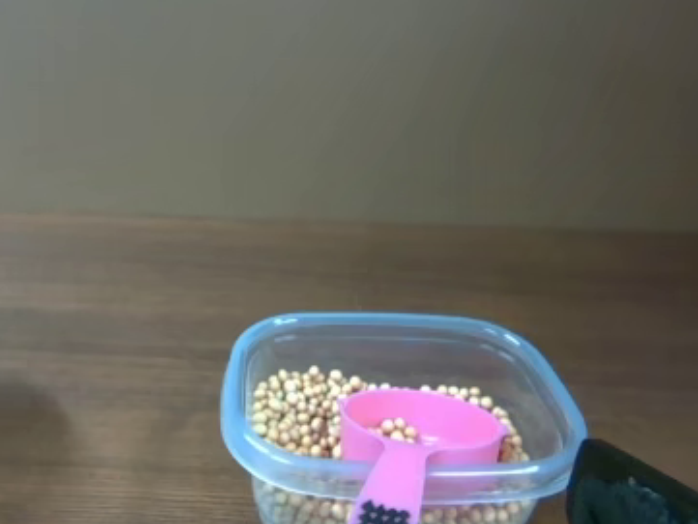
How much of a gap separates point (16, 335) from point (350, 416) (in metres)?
0.256

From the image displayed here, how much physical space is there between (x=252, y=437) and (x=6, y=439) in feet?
0.556

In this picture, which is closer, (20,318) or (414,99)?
(20,318)

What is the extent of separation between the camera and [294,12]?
0.545m

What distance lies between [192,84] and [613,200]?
44.0 centimetres

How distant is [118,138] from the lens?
0.575m

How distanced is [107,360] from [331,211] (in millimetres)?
299

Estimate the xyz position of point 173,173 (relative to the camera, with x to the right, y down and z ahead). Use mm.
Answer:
(-174, -87, 598)

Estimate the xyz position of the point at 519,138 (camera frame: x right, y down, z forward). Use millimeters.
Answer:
(163, -121, 631)

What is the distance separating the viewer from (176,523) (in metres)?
0.302

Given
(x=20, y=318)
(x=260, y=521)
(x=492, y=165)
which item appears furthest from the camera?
(x=492, y=165)

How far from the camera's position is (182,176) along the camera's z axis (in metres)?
0.601

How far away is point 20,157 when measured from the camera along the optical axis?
22.39 inches

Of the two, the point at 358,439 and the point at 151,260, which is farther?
the point at 151,260

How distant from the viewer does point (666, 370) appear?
1.536ft

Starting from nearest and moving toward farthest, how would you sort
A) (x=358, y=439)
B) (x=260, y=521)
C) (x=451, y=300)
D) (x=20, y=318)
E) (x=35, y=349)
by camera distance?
(x=358, y=439)
(x=260, y=521)
(x=35, y=349)
(x=20, y=318)
(x=451, y=300)

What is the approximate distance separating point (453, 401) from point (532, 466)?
0.071 m

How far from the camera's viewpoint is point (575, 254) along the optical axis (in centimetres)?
62.9

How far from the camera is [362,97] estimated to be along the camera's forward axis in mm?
590

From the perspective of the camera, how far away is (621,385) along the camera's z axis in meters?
0.448

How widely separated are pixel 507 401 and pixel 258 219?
0.352 m

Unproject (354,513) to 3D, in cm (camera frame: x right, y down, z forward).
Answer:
(0.1, 8.4, 21.4)

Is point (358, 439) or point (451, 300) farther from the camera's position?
point (451, 300)
